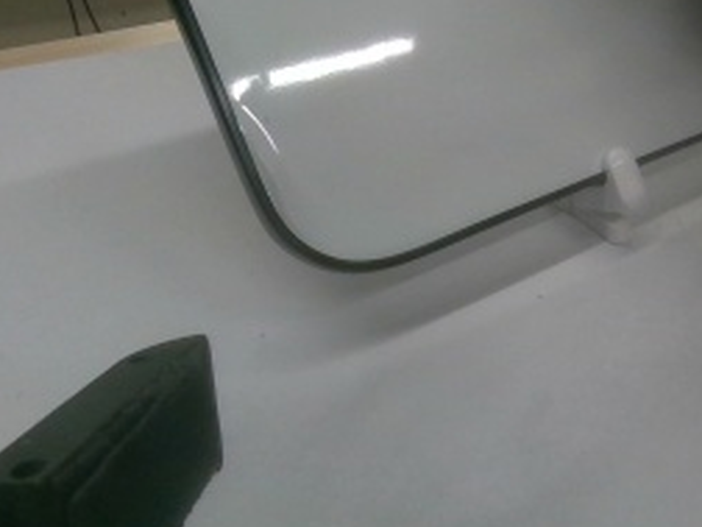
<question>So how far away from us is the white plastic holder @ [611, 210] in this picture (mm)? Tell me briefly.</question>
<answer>From the viewpoint of this photo, the white plastic holder @ [611, 210] is 224 millimeters away.</answer>
